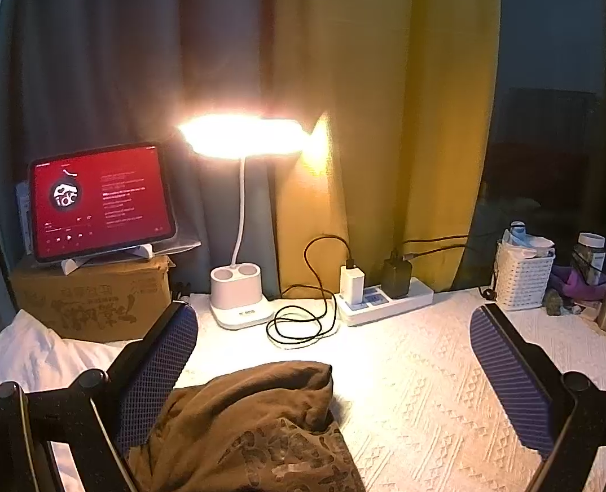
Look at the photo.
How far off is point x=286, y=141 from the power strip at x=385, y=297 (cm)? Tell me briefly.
Approximately 33.1 centimeters.
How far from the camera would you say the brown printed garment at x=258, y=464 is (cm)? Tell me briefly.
Roughly 30.5 centimeters.
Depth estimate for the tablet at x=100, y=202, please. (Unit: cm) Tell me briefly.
48.1 centimeters, roughly.
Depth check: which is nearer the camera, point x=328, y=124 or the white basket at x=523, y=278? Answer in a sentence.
Point x=328, y=124 is nearer.
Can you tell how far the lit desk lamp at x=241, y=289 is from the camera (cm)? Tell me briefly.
About 60.5 centimeters from the camera.
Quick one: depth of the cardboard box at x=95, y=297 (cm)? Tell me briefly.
Estimated at 46.1 centimeters.
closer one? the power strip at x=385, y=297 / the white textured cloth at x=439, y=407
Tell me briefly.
Should be the white textured cloth.
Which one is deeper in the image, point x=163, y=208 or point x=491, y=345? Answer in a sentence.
Point x=163, y=208 sits farther back.
